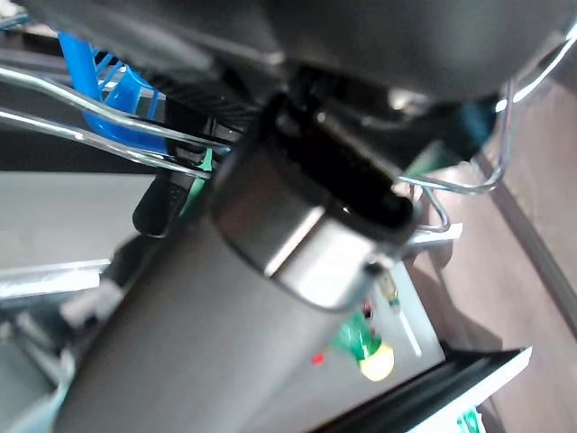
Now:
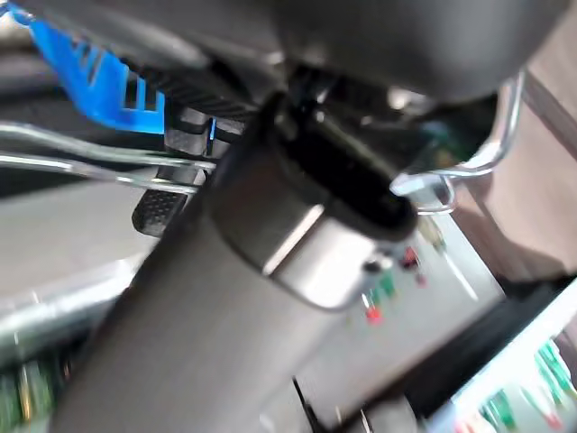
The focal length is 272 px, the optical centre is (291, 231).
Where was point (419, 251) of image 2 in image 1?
[375, 304]
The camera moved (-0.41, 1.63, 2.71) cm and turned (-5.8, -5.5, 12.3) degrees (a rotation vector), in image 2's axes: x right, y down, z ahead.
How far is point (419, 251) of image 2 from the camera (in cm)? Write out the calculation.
In image 1: (375, 304)
Lens distortion: small
Corrected for the turn = (375, 304) rotated by (5.8, 5.5, -12.3) degrees = (414, 255)
Parallax in x = 414 − 419 = -5 px, too small to triangulate
Estimated depth ≈ 85.7 cm
